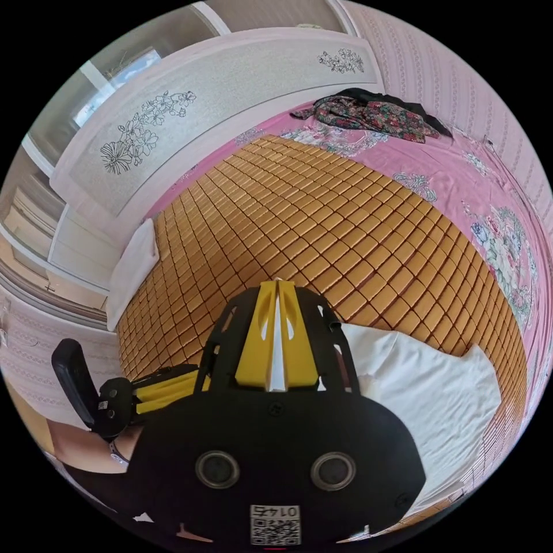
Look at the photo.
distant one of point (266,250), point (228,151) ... Point (228,151).
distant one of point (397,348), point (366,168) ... Point (366,168).
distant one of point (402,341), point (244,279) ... Point (244,279).
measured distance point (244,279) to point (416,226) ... 290 mm.
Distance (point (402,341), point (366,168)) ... 348 mm.
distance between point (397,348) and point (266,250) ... 224 mm.
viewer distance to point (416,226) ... 191 mm.
